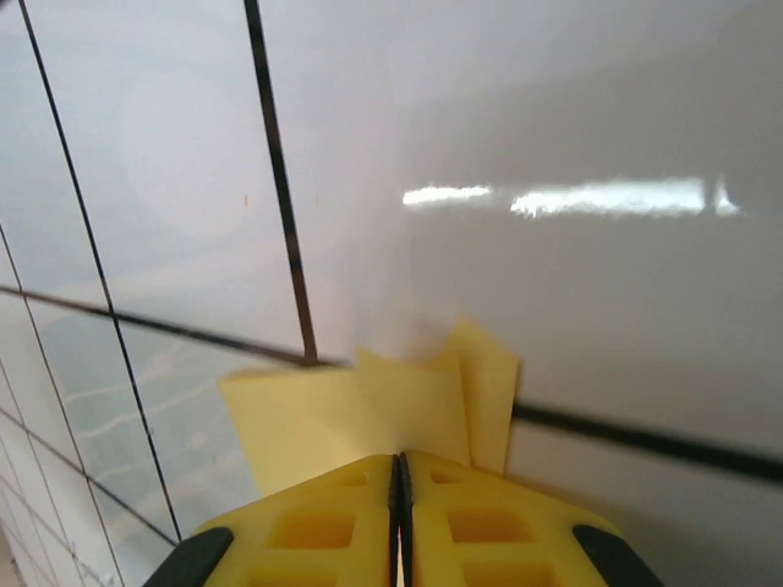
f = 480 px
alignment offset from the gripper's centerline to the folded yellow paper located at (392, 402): Left by 2 millimeters / up by 15 millimeters.
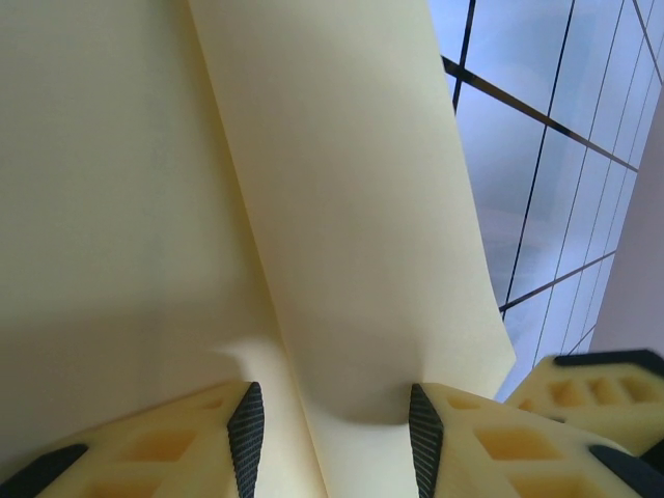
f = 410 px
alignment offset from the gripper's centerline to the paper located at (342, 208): Right by 1 millimeter / up by 41 millimeters.
